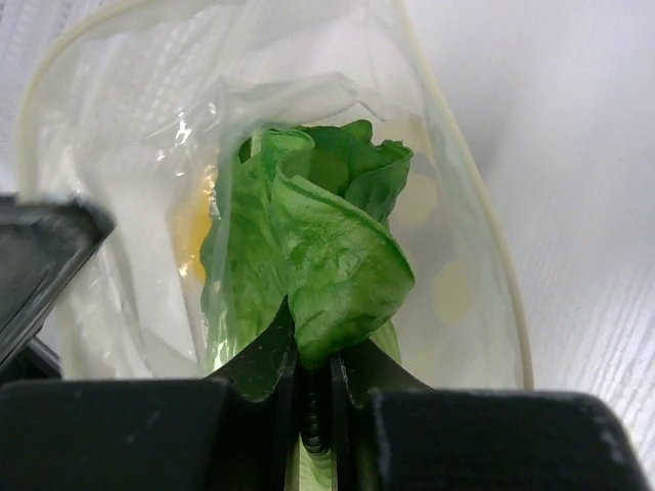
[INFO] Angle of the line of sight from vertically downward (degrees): 27°
